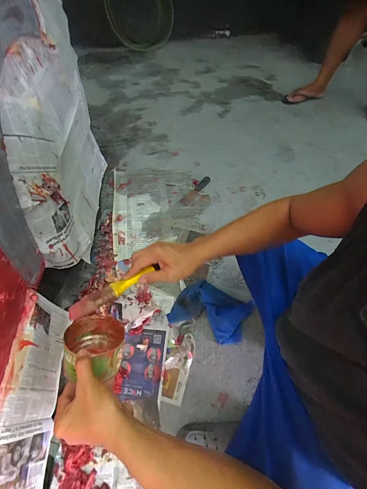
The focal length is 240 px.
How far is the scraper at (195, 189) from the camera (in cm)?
114.7
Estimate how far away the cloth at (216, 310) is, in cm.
80.9
